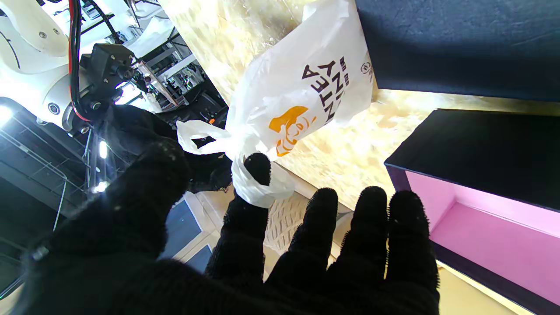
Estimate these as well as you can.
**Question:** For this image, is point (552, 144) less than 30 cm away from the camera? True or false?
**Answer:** True

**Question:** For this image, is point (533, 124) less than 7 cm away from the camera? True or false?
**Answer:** False

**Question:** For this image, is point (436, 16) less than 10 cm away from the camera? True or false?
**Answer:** False

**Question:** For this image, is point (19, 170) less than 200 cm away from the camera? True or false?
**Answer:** False

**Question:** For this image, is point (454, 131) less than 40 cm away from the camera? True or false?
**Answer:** True

